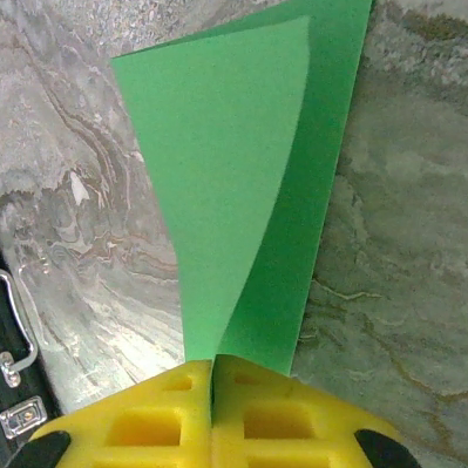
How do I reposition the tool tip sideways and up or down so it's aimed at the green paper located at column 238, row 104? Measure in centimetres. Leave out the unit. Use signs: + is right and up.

[0.7, 4.6]

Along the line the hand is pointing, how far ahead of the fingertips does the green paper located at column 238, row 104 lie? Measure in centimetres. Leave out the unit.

4.6

